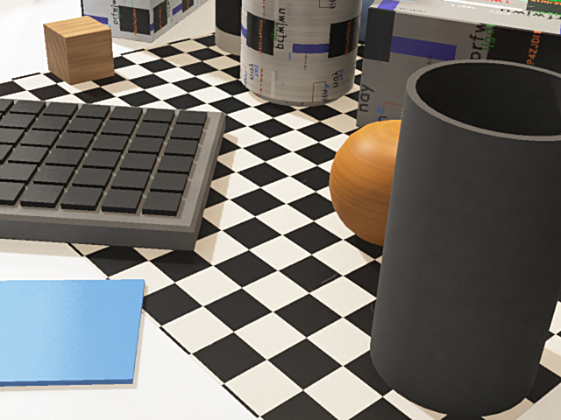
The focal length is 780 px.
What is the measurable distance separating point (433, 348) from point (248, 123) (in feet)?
0.813

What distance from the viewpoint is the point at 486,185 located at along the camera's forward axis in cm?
23.4

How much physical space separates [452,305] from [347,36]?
274mm

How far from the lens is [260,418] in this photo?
0.278m

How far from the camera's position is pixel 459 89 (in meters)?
0.281

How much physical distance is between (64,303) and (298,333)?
0.098m

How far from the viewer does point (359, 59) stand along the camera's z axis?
59.1 cm

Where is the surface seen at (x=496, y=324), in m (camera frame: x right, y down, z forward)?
(0.072, 0.038, 0.261)

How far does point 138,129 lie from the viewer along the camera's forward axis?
0.433 m

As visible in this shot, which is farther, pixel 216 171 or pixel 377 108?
pixel 377 108

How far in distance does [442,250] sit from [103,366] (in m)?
0.134

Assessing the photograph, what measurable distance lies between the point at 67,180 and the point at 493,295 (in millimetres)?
221

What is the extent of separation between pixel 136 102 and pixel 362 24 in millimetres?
195

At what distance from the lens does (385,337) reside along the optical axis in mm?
290

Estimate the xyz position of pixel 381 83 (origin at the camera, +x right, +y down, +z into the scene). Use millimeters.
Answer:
(61, -76, 469)

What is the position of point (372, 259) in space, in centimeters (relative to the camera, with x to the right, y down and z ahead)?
(4.3, 2.3, 36.6)

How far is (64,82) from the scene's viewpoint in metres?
0.527

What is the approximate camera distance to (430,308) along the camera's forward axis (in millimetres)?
265

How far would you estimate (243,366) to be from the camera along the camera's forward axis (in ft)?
0.987
